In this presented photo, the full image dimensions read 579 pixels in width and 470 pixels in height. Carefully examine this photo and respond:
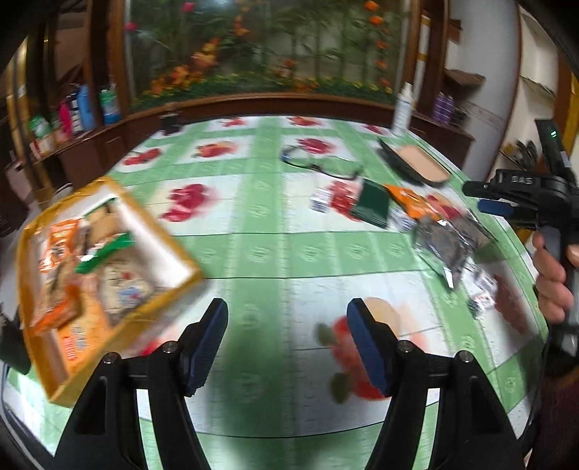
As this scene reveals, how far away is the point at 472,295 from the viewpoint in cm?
18.5

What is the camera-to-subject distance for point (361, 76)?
3.411 ft

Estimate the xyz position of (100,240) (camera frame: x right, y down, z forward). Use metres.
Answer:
(-0.158, -0.002, 0.139)

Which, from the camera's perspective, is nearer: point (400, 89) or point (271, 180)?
point (271, 180)

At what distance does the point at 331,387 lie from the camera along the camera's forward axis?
133 millimetres

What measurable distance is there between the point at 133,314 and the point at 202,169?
28.9 centimetres

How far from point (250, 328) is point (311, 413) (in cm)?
8.2

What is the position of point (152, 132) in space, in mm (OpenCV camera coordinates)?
(-843, -686, 1068)

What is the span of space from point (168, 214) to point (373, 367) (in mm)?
279

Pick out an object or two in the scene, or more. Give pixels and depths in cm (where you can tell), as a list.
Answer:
- white bottle (402, 108): 49.5 cm
- tan-faced flat case (415, 162): 39.1 cm
- orange packet (413, 202): 27.2 cm
- dark green flat pack (372, 204): 27.4 cm
- dark clear-wrapped pack (445, 246)

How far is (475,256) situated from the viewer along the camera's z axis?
22.7cm

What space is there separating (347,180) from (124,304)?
1.074ft

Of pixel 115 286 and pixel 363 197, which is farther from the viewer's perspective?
pixel 363 197

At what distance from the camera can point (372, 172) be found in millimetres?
359

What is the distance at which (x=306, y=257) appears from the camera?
218 millimetres

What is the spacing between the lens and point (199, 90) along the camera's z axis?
99.8 centimetres

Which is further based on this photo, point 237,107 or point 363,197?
point 237,107

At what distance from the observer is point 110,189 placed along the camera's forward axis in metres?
0.27
